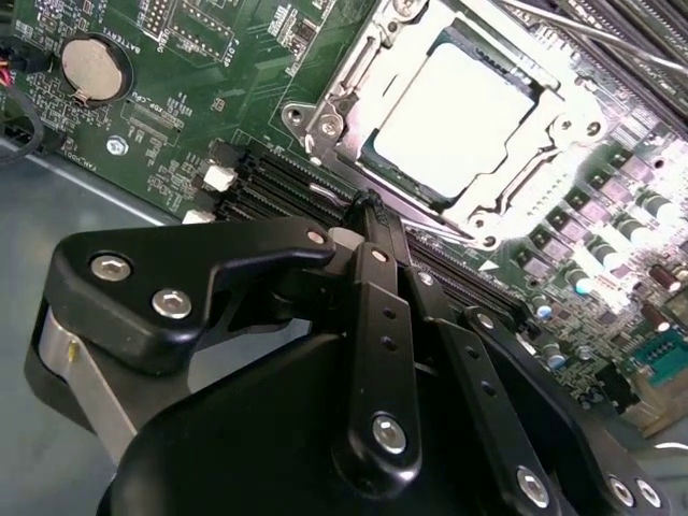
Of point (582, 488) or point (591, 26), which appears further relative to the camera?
point (591, 26)

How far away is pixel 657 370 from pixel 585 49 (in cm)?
15.7

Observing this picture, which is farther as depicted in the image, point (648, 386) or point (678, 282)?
point (648, 386)

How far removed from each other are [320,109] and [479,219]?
76 millimetres

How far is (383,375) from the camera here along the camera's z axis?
76mm

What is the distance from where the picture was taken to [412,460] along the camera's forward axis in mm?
63

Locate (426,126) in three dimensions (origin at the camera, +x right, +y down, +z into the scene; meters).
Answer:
(0.029, -0.045, 0.149)

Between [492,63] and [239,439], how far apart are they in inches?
5.38

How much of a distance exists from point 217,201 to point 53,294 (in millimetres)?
90

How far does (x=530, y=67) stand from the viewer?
14.2 cm

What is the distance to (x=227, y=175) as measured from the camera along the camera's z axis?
150 mm

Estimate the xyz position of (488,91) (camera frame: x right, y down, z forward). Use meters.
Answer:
(0.049, -0.055, 0.143)

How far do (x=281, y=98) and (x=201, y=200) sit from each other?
0.047 metres

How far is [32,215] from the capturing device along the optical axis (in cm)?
15.6

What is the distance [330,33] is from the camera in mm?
142

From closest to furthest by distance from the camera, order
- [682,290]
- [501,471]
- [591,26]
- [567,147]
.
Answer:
[501,471], [591,26], [567,147], [682,290]

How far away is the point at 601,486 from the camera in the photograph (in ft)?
0.258

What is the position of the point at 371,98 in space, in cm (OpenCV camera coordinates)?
(1.0, -5.3, 14.6)

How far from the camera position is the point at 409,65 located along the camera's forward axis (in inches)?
5.52

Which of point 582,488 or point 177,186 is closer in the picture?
point 582,488

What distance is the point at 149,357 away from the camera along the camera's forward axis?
70 millimetres

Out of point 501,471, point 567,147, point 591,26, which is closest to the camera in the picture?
point 501,471

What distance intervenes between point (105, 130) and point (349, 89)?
94 millimetres
